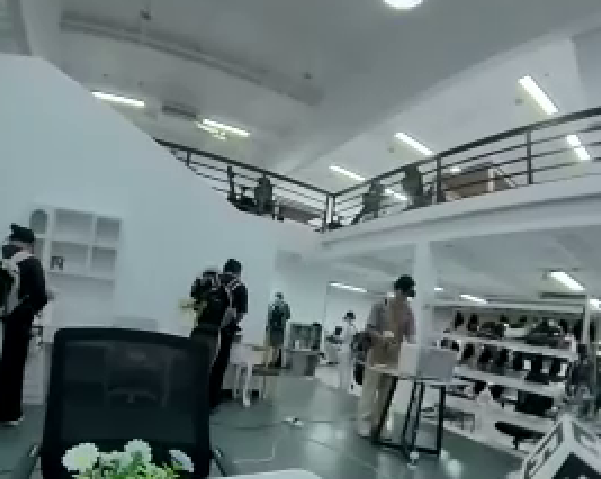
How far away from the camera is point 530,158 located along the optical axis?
373.7cm

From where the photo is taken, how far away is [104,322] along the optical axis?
3.051 meters

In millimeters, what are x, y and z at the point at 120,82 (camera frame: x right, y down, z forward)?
(-3923, -3773, 7117)

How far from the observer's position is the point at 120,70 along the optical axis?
22.249 ft

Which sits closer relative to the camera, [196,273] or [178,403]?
[178,403]

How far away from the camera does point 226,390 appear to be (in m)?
3.736

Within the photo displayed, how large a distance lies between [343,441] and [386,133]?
257.42 inches

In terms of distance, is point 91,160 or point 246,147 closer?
point 91,160

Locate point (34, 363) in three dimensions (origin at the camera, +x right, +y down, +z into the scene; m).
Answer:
(-2.435, 1.007, 2.399)

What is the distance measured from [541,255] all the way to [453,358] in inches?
102.83

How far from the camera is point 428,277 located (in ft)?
14.259

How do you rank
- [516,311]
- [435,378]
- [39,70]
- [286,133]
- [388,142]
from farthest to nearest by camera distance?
[286,133] > [388,142] > [516,311] > [39,70] > [435,378]

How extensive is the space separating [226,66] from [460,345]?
646.0cm

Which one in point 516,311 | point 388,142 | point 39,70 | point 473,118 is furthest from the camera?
point 388,142

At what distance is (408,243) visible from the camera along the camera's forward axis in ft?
15.484

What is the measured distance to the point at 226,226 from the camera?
413.1 cm

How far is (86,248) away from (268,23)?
4825mm

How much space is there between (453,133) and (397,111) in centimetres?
200.4

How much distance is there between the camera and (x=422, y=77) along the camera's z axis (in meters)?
5.421

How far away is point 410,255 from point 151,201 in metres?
3.743

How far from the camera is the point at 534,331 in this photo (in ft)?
10.664

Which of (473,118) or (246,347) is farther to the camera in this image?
(473,118)

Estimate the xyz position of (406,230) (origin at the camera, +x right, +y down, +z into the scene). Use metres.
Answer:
(1.480, -0.157, 4.782)
